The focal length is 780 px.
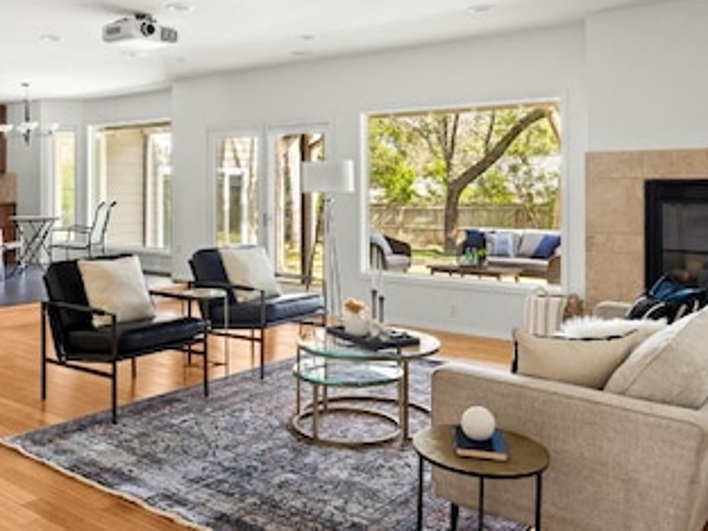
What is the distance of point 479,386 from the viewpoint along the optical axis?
113 inches

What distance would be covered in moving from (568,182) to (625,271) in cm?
86

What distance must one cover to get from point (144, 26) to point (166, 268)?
19.2ft

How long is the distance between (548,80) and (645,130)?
98 cm

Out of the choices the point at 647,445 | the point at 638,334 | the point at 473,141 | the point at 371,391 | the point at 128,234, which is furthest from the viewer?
the point at 128,234

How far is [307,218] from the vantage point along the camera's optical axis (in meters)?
8.70

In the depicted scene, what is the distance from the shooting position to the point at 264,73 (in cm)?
814

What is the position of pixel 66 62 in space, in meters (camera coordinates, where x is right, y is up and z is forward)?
(-2.90, 2.05, 7.49)

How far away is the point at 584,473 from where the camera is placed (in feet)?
8.75

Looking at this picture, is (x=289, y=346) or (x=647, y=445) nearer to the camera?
(x=647, y=445)

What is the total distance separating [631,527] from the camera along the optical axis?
260 centimetres

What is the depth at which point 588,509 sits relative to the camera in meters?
2.67

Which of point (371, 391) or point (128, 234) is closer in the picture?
point (371, 391)

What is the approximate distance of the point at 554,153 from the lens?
878 centimetres

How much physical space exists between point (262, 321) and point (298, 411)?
1085 millimetres

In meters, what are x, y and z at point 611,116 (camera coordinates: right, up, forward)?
(1.84, 1.09, 5.89)

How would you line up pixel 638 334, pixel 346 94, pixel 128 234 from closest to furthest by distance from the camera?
pixel 638 334 < pixel 346 94 < pixel 128 234

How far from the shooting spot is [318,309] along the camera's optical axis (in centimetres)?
593

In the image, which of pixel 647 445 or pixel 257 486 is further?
pixel 257 486

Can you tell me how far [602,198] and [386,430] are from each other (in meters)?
2.67

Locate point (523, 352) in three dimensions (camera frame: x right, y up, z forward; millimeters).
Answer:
(577, -295, 2901)

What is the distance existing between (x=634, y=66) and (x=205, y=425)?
3898mm

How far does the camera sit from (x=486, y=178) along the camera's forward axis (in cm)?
909
